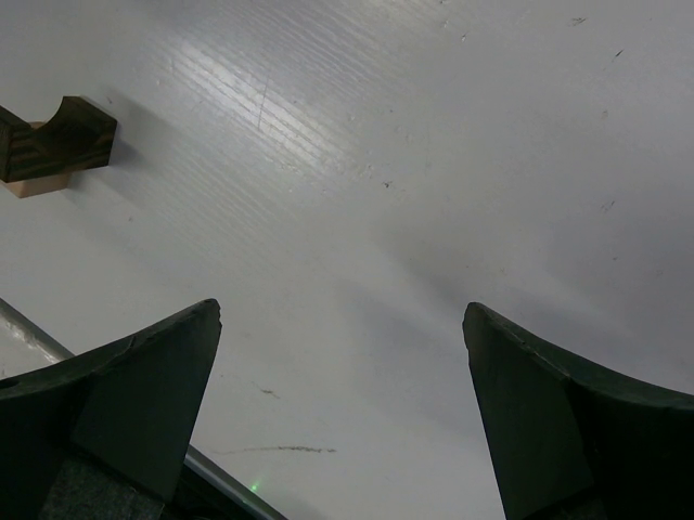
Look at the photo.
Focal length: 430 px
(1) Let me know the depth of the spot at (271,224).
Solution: 23.1 cm
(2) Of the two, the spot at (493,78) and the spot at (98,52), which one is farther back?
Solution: the spot at (98,52)
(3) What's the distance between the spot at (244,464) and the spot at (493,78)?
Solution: 29.2 cm
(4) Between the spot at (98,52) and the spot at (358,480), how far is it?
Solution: 29.7 cm
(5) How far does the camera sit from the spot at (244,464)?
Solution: 30.5 cm
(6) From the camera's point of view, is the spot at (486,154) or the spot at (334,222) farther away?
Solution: the spot at (334,222)
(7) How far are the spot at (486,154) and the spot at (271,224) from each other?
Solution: 11.5 cm
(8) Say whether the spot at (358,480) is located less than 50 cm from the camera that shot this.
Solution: yes
